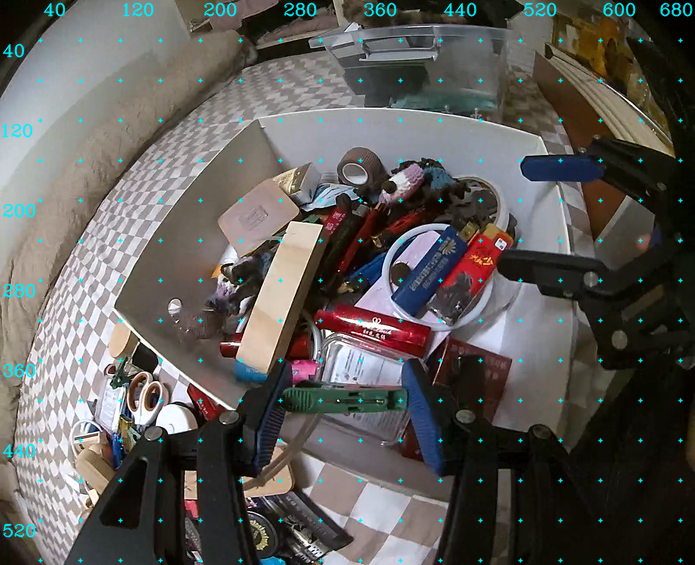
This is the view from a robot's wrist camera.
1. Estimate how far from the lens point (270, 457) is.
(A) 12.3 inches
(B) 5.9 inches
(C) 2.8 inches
(C)
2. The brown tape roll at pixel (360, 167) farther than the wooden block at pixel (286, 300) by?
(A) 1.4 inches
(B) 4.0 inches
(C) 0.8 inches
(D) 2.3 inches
(D)
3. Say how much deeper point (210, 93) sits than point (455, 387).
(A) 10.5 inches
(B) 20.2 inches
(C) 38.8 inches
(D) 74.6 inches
(B)
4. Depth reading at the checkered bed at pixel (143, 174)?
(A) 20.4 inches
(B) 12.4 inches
(A)
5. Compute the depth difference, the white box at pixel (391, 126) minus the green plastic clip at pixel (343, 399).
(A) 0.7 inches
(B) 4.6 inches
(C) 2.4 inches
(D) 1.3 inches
(B)
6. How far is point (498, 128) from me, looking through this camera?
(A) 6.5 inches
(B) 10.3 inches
(A)
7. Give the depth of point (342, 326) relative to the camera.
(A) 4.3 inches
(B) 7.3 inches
(B)
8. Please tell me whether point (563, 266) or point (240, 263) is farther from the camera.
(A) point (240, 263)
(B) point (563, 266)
(A)
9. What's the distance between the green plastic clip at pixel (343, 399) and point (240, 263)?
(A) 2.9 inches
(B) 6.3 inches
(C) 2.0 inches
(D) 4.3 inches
(B)
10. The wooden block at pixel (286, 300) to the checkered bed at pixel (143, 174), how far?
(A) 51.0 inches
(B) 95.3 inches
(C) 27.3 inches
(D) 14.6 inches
(C)
